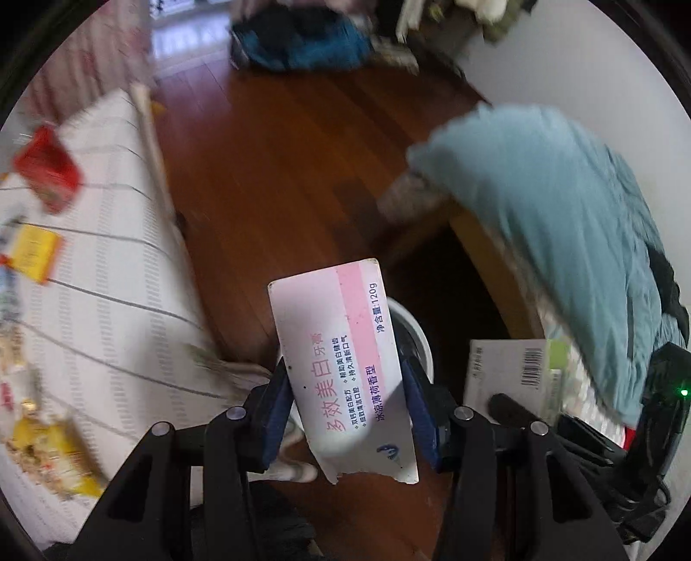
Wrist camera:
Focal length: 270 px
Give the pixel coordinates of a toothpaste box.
(341,358)
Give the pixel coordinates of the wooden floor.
(280,172)
